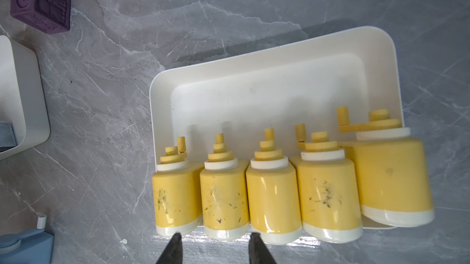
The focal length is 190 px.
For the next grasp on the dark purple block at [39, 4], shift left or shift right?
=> Left, that's it.
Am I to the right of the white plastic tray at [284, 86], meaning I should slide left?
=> no
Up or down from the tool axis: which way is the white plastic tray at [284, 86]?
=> The gripper should go up.
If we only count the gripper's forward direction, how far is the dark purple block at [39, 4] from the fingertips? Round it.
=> Approximately 0.29 m.
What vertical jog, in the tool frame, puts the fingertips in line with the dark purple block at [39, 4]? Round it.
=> Go 0.13 m up.
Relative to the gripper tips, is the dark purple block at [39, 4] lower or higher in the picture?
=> The dark purple block at [39, 4] is higher in the picture.
